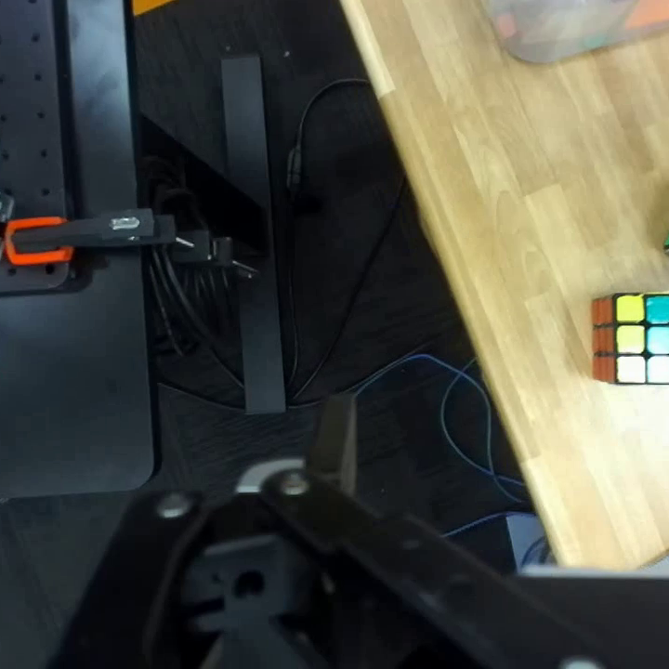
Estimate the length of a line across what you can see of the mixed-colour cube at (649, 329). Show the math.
Actual size ≈ 5.3 cm
Edge pixels: (649, 294), (650, 383)
Apparent size = √((650 − 649)² + (383 − 294)²) = 89 px
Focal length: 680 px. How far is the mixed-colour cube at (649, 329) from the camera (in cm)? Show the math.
Distance = focal length × actual size ÷ apparent size = 680 × 5.3 ÷ 89 = 40.5 cm
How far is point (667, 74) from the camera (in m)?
0.46
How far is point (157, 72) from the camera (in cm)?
119.2
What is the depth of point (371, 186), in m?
1.23
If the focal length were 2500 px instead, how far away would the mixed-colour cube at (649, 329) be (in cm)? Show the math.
Distance = focal length × actual size ÷ apparent size = 2500 × 5.3 ÷ 89 = 148.9 cm
